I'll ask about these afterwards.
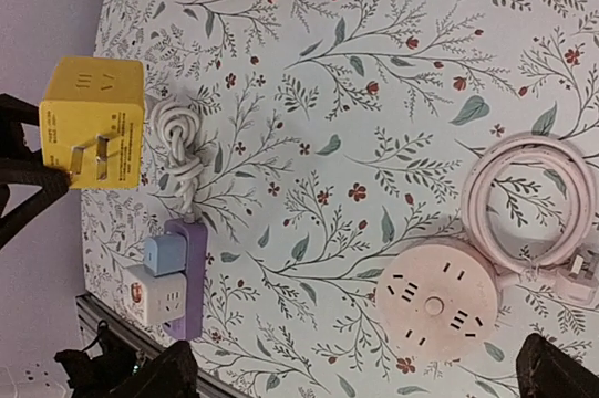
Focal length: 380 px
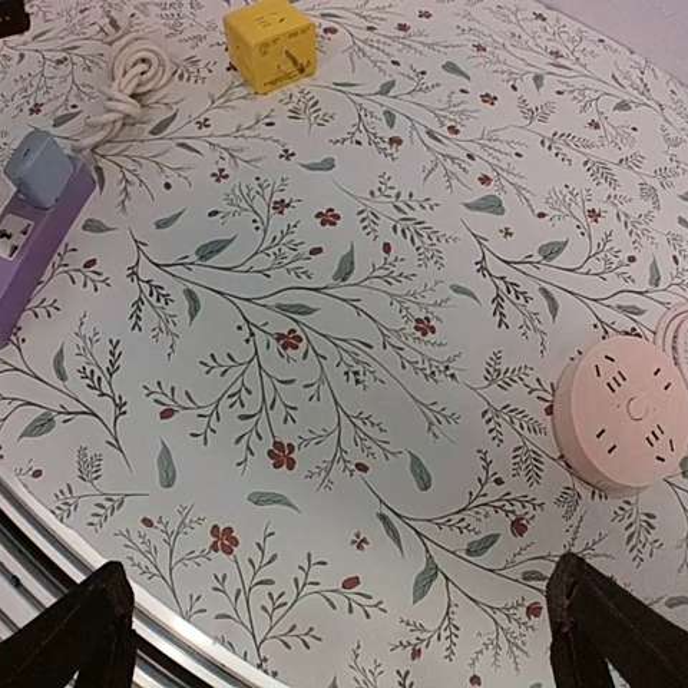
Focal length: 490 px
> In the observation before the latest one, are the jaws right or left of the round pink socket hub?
left
